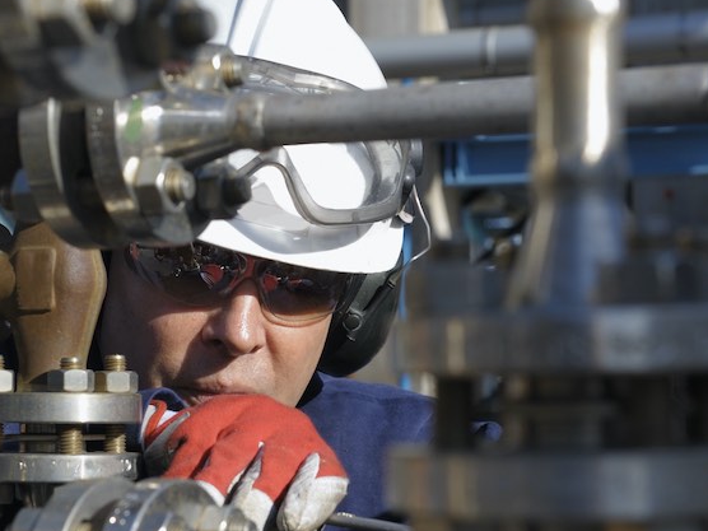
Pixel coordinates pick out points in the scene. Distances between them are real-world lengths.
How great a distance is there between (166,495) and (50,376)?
25 cm

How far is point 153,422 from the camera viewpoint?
1.40 meters

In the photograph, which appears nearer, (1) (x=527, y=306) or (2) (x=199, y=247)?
(1) (x=527, y=306)

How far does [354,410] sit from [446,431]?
126 centimetres

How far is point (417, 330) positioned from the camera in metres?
0.58

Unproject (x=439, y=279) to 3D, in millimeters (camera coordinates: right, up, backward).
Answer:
(33, -5, -578)

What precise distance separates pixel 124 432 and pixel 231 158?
41 cm

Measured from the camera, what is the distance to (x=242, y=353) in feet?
5.42

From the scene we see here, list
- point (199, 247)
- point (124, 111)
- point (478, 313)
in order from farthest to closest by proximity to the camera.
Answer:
point (199, 247)
point (124, 111)
point (478, 313)

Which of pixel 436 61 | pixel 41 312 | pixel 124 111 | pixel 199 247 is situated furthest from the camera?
pixel 436 61

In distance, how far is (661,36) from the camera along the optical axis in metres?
4.16

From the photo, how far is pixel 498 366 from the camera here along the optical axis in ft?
1.79

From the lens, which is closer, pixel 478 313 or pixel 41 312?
pixel 478 313

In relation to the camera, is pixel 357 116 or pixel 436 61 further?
pixel 436 61

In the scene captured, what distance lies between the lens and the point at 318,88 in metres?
1.25

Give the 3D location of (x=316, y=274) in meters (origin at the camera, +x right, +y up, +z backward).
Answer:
(-0.04, -0.01, -1.68)

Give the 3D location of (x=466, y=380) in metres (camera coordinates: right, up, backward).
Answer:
(0.04, -0.04, -0.59)

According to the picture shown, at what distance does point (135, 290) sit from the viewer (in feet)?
5.45

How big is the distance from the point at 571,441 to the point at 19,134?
372mm

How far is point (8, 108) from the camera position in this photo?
0.75 meters

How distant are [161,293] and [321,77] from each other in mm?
455

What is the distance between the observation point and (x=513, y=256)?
32.6 inches

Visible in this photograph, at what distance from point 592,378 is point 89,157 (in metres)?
0.34
